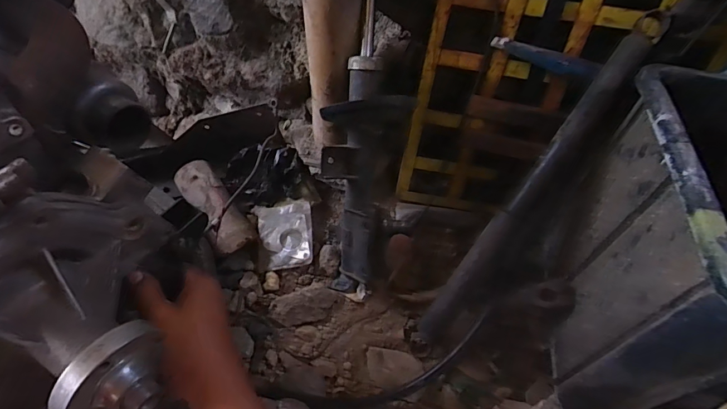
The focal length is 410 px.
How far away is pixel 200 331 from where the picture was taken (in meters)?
0.30

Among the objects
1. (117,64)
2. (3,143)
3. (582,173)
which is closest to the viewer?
(3,143)

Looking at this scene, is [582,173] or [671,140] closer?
[671,140]

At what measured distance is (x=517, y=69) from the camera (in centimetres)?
69.1

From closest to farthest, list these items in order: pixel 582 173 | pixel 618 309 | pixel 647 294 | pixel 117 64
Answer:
pixel 647 294, pixel 618 309, pixel 582 173, pixel 117 64

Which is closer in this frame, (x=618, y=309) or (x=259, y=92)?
(x=618, y=309)

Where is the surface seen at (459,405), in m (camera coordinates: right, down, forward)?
(0.149, 0.317, 0.638)

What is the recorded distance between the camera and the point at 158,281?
0.34 meters

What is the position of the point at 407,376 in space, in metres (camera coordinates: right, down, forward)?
(0.068, 0.273, 0.641)

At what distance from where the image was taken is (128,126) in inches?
15.56

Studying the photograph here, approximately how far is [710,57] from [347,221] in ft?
1.95

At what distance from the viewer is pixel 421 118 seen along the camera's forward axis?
743 mm

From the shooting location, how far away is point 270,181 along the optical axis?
33.31 inches

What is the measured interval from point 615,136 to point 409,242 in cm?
35.7

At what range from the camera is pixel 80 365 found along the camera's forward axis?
0.22 metres

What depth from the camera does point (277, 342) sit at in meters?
0.69

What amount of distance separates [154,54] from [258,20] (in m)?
0.27

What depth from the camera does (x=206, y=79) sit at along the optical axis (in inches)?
35.28

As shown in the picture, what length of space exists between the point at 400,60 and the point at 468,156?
8.33 inches

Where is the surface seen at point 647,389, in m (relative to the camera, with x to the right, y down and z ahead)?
(0.311, 0.203, 0.459)

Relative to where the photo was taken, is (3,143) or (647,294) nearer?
(3,143)

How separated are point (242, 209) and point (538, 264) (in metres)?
0.60

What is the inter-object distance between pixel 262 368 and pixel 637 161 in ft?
2.08
